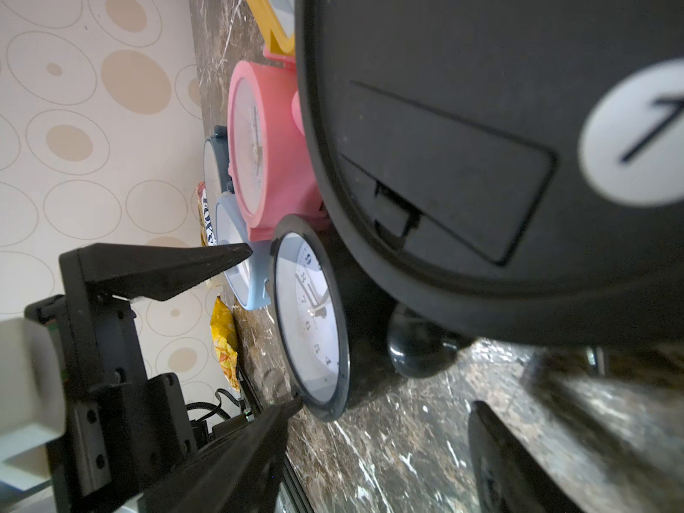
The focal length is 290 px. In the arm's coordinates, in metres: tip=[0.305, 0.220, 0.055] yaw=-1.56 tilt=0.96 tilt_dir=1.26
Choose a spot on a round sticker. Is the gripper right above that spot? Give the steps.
Round sticker: pixel (669, 131)
Going straight down, the gripper lands at: (463, 370)
Error right in the picture: about 0.060 m
Error up in the picture: about 0.075 m
Picture right, in the arm's axes = (cos(yaw), sin(yaw)) = (cos(-1.56), sin(-1.56)) = (0.011, -1.000)
Picture up, in the arm's axes = (-sin(yaw), cos(yaw)) = (1.000, 0.011)
Move = error right * picture right + error up * picture up = 0.060 * (0.011, -1.000) + 0.075 * (1.000, 0.011) = (0.076, -0.059) m
Target = tip + move = (0.305, 0.220) + (0.076, -0.059) = (0.381, 0.161) m
Length of the move = sqrt(0.076^2 + (-0.059)^2) = 0.096 m
Lined up (within 0.02 m)? 0.096 >= 0.02, so no
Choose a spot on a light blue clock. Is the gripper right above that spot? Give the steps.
Light blue clock: pixel (250, 278)
Going straight down, the gripper lands at: (463, 370)
Error right in the picture: about -0.188 m
Error up in the picture: about 0.000 m
Picture right, in the arm's axes = (cos(yaw), sin(yaw)) = (cos(-1.56), sin(-1.56)) = (0.011, -1.000)
Picture up, in the arm's axes = (-sin(yaw), cos(yaw)) = (1.000, 0.011)
Move = error right * picture right + error up * picture up = -0.188 * (0.011, -1.000) + 0.000 * (1.000, 0.011) = (-0.002, 0.188) m
Target = tip + move = (0.305, 0.220) + (-0.002, 0.188) = (0.303, 0.408) m
Length of the move = sqrt((-0.002)^2 + 0.188^2) = 0.188 m
Lined up (within 0.02 m)? 0.188 >= 0.02, so no
